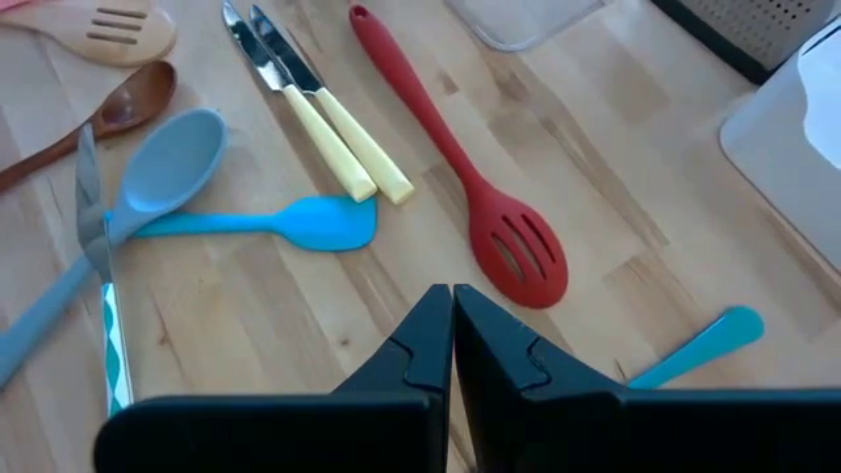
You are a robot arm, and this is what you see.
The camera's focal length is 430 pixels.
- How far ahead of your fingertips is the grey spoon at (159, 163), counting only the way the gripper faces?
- Something like 193 mm.
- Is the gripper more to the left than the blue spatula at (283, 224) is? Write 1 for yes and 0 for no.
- 0
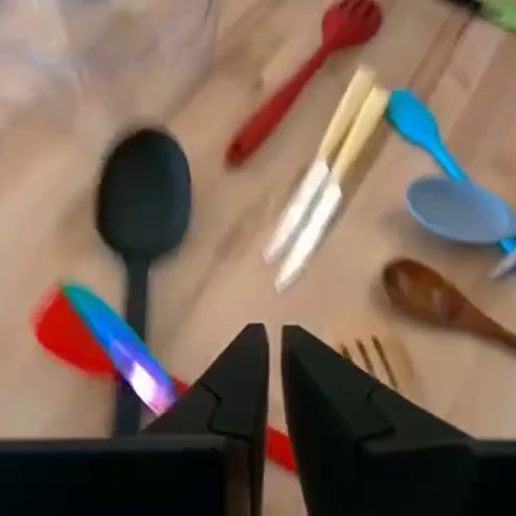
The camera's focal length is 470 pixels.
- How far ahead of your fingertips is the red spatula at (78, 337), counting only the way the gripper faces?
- Something like 146 mm.
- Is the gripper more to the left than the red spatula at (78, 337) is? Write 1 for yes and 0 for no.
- 0
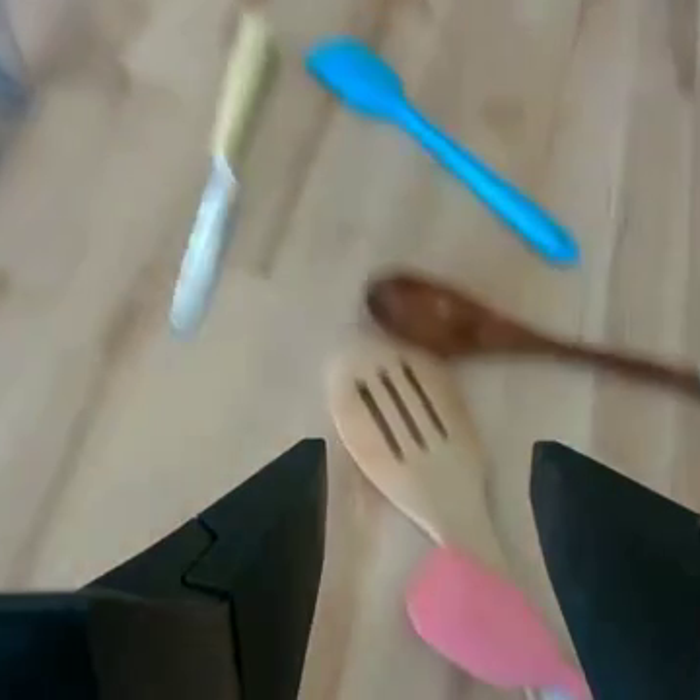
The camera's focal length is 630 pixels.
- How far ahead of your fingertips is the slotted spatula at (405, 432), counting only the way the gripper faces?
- Something like 172 mm.
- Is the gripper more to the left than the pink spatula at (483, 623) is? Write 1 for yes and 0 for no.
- 1
